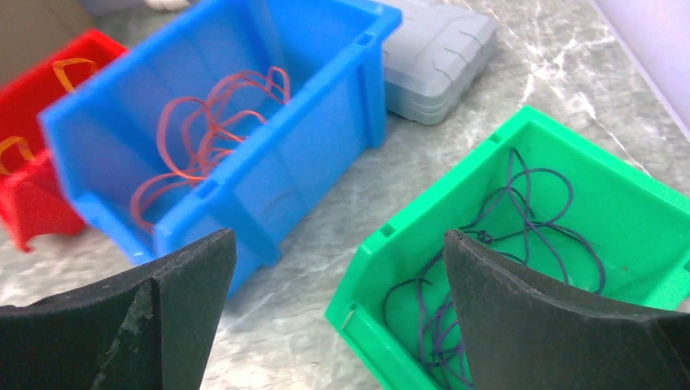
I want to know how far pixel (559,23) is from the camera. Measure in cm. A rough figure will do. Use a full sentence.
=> The distance between the lens and pixel (559,23) is 37 centimetres.
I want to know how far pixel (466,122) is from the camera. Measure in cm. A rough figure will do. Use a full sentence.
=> The distance between the lens and pixel (466,122) is 32 centimetres.
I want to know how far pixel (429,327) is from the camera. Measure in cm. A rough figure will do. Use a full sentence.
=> The distance between the lens and pixel (429,327) is 24 centimetres.
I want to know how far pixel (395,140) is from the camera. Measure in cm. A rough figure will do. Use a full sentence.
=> The distance between the lens and pixel (395,140) is 32 centimetres.
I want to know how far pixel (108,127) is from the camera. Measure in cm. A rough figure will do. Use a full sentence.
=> The distance between the lens and pixel (108,127) is 26 centimetres.
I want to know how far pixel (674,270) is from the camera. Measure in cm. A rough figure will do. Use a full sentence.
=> The distance between the lens and pixel (674,270) is 16 centimetres.
